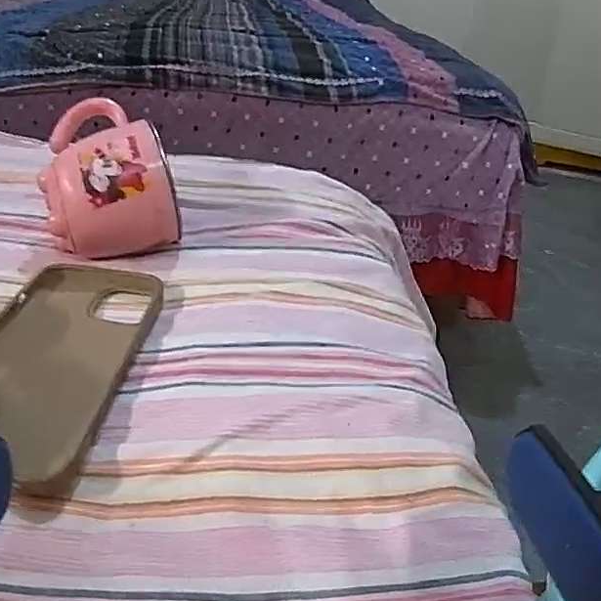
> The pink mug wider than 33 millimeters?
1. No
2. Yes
2
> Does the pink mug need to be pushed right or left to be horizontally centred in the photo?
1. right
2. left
1
